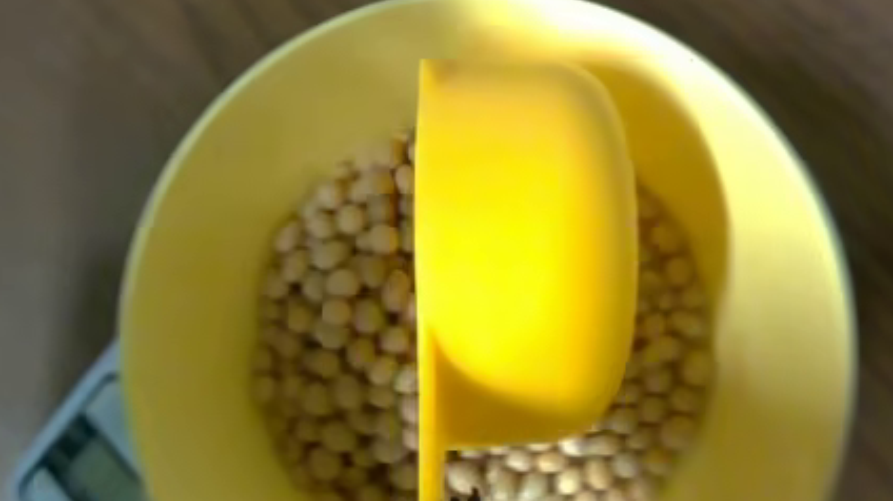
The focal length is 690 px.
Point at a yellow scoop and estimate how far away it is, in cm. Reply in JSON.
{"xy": [519, 232], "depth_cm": 9.0}
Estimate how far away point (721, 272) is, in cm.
12.8
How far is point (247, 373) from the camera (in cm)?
14.8
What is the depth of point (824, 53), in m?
0.18
